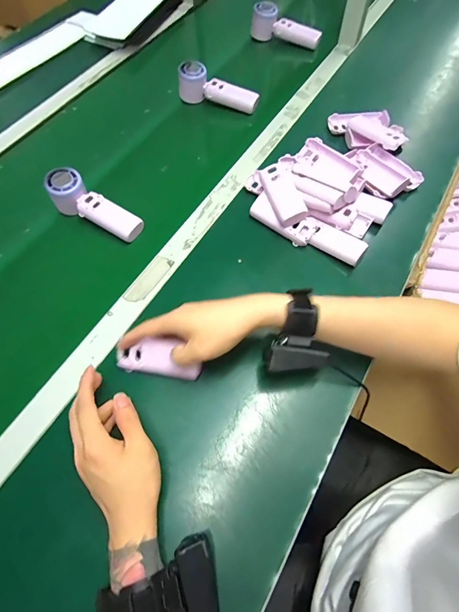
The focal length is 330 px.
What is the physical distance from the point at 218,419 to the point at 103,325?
202mm

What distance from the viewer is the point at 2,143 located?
2.069 ft

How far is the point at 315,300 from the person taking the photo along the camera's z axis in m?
0.36

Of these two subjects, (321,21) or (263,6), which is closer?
(263,6)

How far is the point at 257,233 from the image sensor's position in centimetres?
52.6

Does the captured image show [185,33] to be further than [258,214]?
Yes

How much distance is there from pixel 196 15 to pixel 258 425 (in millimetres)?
1063

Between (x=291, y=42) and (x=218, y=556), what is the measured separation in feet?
3.18

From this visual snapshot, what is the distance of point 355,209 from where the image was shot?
0.51m

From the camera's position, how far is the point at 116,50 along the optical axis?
76.4cm

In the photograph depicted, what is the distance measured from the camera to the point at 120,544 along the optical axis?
1.015ft

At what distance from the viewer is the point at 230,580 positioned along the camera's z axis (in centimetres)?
33.6

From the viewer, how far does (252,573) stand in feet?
1.11

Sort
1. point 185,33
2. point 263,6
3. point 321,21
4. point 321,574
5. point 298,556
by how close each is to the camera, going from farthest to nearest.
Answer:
point 321,21 > point 185,33 > point 263,6 > point 298,556 > point 321,574

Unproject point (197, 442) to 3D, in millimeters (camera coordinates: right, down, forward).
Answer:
(-38, 163, 401)

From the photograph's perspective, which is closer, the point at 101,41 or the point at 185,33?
the point at 101,41

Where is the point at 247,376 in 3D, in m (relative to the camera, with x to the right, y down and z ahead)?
(0.023, 0.090, 0.431)

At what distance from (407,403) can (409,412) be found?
0.043 feet

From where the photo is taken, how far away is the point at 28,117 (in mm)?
653

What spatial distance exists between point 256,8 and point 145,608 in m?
1.04

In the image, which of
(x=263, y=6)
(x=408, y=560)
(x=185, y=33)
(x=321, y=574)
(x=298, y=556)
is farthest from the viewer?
(x=185, y=33)

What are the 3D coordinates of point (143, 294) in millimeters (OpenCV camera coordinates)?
(-124, -17, 480)

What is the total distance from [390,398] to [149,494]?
36.3 centimetres
